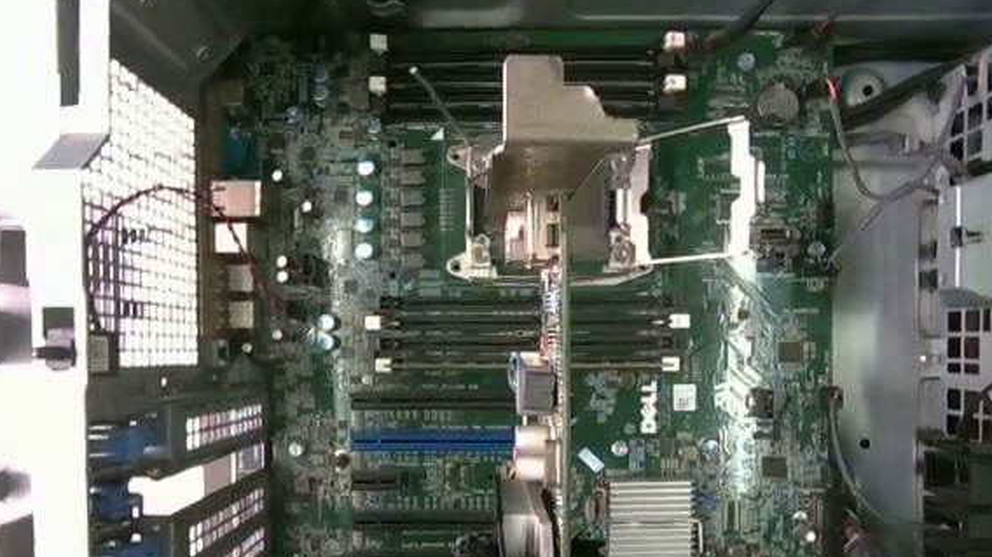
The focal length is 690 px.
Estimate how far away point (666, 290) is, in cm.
34.6
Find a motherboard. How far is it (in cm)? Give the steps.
Location: (606, 343)
Endpoints: (235, 330), (831, 328)
Size in the image = √((831 − 235)² + (330 − 328)²) = 596 px
Actual size ≈ 29.9 cm
Distance = focal length × actual size / size in the image = 690 × 29.9 / 596 = 34.6 cm
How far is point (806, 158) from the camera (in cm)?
34.5
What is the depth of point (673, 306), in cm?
34.6
